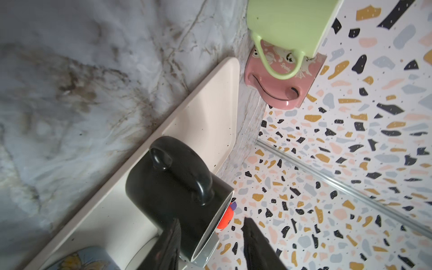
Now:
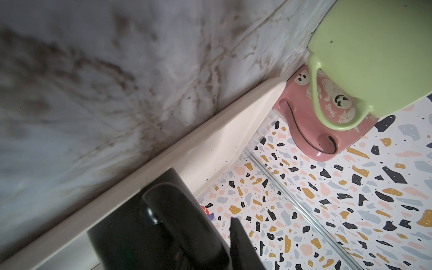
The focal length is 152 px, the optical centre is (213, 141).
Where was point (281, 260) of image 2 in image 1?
[318, 231]
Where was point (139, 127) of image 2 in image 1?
[138, 106]
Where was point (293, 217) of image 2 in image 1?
[317, 187]
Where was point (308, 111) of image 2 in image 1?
[270, 75]
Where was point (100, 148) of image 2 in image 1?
[120, 120]
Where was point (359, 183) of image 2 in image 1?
[363, 129]
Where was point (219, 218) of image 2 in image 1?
[245, 208]
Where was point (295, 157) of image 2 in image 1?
[297, 128]
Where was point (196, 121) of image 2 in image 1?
[175, 101]
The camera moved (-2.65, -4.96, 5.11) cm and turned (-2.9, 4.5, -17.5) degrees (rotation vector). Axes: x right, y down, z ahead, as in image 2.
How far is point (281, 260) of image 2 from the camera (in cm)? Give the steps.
Match in image 1: (318, 231)
Lens distortion: small, but non-square pixels can throw off triangulation
Depth by eye: about 77.3 cm
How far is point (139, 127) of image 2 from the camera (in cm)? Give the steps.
Match in image 1: (138, 106)
Lens distortion: small
Without the rotation = (138, 106) rotated by (2.9, -4.5, 17.5) degrees = (138, 72)
Disparity in y = 72 - 127 = -55 px
Pixels from centre = 72 - 141 = -69 px
Depth = (focal length * move down - pixels from centre * move ahead) / disparity = (152 * (-4.96) - (-69) * 5.11) / (-55) = (-753.92 - (-352.59)) / (-55) = -401.33 / (-55) = 7.3 cm
